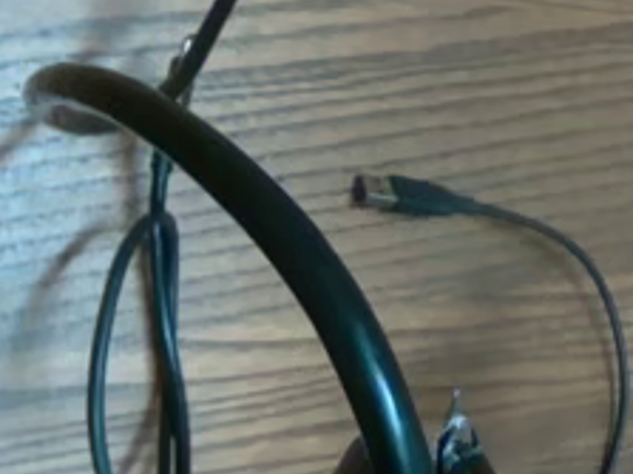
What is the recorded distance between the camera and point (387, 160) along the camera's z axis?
35.2 centimetres

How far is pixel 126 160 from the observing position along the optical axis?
30.3 cm

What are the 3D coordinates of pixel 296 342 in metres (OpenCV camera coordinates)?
(-0.006, 0.036, 0.331)

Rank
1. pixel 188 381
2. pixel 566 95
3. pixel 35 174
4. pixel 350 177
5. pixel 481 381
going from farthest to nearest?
pixel 566 95
pixel 481 381
pixel 350 177
pixel 188 381
pixel 35 174

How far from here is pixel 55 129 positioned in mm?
292

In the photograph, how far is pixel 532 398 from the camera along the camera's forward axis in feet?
1.260

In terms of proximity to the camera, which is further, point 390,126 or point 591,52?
point 591,52

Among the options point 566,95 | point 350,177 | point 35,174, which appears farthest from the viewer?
point 566,95

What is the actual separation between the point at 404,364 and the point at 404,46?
12.3cm

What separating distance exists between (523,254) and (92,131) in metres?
0.184

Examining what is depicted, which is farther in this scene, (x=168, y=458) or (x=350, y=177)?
(x=350, y=177)

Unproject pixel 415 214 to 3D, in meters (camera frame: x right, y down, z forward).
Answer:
(0.039, -0.009, 0.357)

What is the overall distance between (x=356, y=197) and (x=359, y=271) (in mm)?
27

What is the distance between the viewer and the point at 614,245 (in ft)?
1.350

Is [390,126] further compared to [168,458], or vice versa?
[390,126]

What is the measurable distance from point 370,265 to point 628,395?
152 mm

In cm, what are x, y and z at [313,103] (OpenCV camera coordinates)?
(0.0, -4.9, 33.7)

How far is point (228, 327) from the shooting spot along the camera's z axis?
0.319 m

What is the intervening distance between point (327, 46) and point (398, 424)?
26.9 centimetres

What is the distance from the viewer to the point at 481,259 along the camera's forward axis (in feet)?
1.224

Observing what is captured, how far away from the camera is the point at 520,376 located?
382 mm

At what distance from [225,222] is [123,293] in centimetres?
4.1

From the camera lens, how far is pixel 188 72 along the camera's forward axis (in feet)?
1.025
